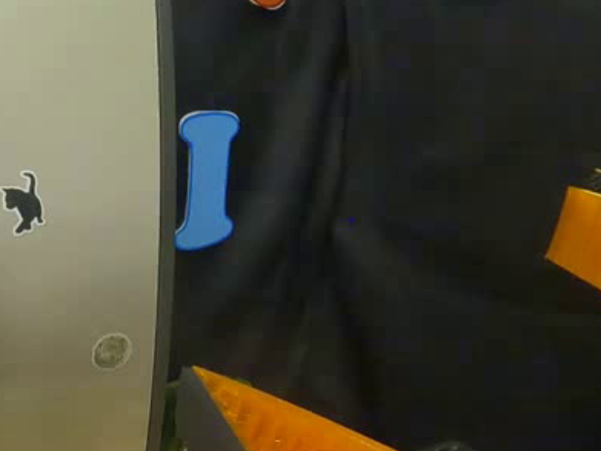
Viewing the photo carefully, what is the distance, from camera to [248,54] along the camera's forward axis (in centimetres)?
100.6

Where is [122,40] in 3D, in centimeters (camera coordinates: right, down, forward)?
(-15.0, -18.8, 38.9)

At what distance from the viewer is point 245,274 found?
1.153 metres

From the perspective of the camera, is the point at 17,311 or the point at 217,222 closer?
the point at 17,311

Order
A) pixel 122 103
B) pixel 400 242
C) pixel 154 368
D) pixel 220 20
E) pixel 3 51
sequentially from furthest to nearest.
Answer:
pixel 400 242
pixel 220 20
pixel 154 368
pixel 122 103
pixel 3 51

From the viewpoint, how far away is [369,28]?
1.182 metres

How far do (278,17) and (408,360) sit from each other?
0.957 metres

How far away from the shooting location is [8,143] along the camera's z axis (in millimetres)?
331

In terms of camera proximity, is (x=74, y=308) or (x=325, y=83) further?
(x=325, y=83)

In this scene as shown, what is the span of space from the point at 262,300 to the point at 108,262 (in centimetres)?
81.8

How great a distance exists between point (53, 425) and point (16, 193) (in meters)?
0.282

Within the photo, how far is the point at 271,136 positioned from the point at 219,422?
1018mm

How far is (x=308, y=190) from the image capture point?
1233 millimetres

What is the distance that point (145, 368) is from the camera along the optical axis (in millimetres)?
489

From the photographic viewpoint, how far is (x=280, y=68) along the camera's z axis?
1082 millimetres

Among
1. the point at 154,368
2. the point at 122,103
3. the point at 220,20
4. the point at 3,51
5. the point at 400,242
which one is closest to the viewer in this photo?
the point at 3,51

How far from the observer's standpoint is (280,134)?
112.4 centimetres

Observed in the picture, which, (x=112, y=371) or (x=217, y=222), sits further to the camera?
(x=217, y=222)

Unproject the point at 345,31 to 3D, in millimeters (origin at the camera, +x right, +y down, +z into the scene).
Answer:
(156, -552, 1222)

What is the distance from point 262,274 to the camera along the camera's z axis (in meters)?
1.191

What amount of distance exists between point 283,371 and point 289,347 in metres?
0.090

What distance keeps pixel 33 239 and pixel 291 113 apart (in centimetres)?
85.3

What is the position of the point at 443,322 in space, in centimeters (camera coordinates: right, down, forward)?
(35.7, 25.3, 111.8)
